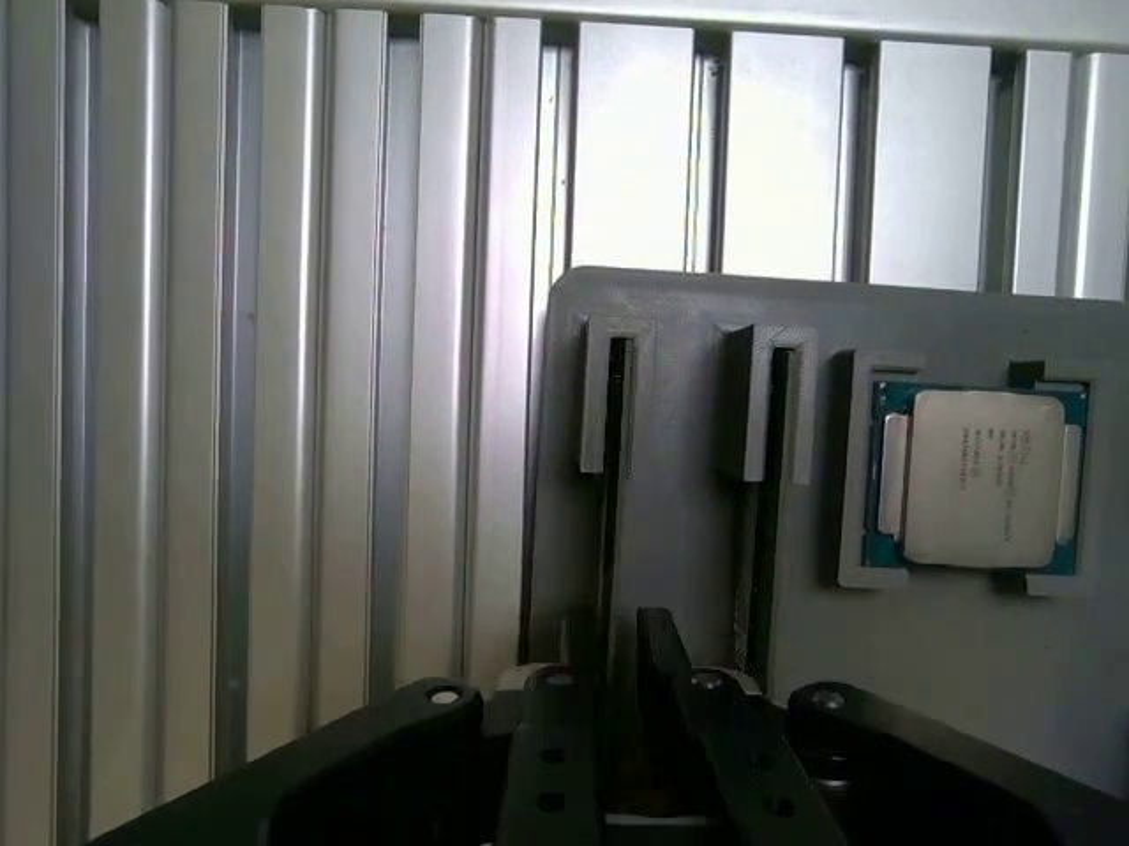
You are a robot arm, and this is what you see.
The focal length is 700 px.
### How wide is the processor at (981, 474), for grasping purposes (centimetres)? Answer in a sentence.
The width of the processor at (981, 474) is 5.2 centimetres.

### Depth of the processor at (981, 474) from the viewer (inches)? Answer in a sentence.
From where the picture was taken, the processor at (981, 474) is about 6.5 inches away.

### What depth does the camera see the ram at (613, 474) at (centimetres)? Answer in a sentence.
Relative to the camera, the ram at (613, 474) sits at a depth of 16.3 centimetres.

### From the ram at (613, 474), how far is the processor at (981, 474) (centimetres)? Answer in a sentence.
In the real scene, the ram at (613, 474) and the processor at (981, 474) are separated by 8.8 centimetres, point to point.

